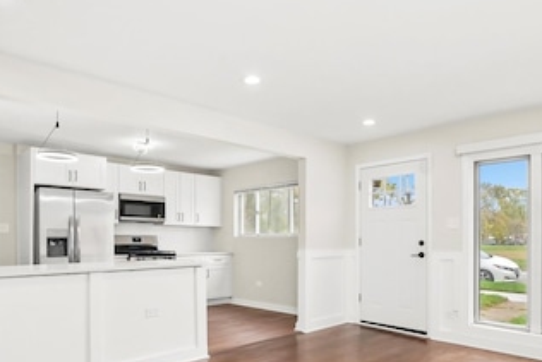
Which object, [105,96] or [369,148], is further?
[369,148]

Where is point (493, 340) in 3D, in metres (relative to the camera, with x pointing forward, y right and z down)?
(4.26, 2.31, 1.68)

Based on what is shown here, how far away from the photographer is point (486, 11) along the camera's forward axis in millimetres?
2583

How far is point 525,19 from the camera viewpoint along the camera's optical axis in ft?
8.79

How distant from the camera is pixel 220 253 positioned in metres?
7.48

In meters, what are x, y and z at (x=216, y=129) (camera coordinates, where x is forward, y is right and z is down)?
(4.37, -0.55, -0.47)

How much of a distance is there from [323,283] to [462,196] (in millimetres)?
1943

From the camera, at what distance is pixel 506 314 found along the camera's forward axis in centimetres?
439

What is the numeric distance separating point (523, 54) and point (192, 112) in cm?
270

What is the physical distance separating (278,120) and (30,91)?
2447 millimetres

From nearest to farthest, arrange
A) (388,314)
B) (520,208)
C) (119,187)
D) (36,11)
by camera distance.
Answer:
(36,11)
(520,208)
(388,314)
(119,187)

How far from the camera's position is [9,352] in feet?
8.95

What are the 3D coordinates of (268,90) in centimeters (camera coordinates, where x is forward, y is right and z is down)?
(383, -3, -74)

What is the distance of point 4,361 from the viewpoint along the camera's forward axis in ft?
8.85

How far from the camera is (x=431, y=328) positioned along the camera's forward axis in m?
4.73

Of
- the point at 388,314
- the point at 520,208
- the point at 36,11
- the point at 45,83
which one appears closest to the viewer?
the point at 36,11

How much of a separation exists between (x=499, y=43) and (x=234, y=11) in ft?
5.73

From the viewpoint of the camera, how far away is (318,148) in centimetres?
556

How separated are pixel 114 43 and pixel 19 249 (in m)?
3.95

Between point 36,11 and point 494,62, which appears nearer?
point 36,11

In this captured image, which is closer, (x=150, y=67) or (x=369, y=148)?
(x=150, y=67)

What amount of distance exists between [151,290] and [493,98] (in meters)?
3.54

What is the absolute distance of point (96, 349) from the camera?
3143mm
